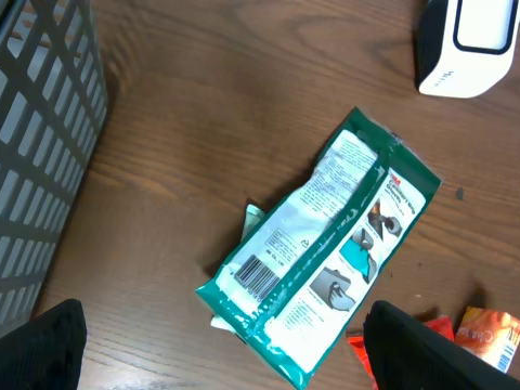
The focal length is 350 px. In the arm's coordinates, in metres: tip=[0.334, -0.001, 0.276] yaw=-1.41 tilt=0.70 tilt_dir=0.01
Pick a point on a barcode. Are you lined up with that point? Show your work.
Barcode: pixel (255, 275)
Spot straight below the gripper: (186, 288)
Offset right in the picture ~ 0.063 m
Offset up in the picture ~ 0.014 m
Picture right, in the arm's axes = (cos(yaw), sin(yaw)) = (cos(-1.41), sin(-1.41)) = (0.160, -0.987)
Picture up, in the arm's axes = (-sin(yaw), cos(yaw)) = (0.987, 0.160)
Move = offset right * picture right + offset up * picture up = 0.063 * (0.160, -0.987) + 0.014 * (0.987, 0.160) = (0.024, -0.060) m
New position = tip + move = (0.334, -0.001) + (0.024, -0.060) = (0.358, -0.061) m
Distance to move = sqrt(0.024**2 + (-0.060)**2) = 0.065 m
Lined up (within 0.02 m)? 0.065 >= 0.02, so no
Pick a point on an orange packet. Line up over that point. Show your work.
Orange packet: pixel (491, 330)
Spot straight below the gripper: (186, 288)
Offset right in the picture ~ 0.304 m
Offset up in the picture ~ -0.039 m
Picture right, in the arm's axes = (cos(yaw), sin(yaw)) = (cos(-1.41), sin(-1.41)) = (0.160, -0.987)
Picture up, in the arm's axes = (-sin(yaw), cos(yaw)) = (0.987, 0.160)
Move = offset right * picture right + offset up * picture up = 0.304 * (0.160, -0.987) + (-0.039) * (0.987, 0.160) = (0.010, -0.306) m
New position = tip + move = (0.334, -0.001) + (0.010, -0.306) = (0.344, -0.307) m
Distance to move = sqrt(0.010**2 + (-0.306)**2) = 0.306 m
Lined up already (within 0.02 m)? 0.306 >= 0.02, so no
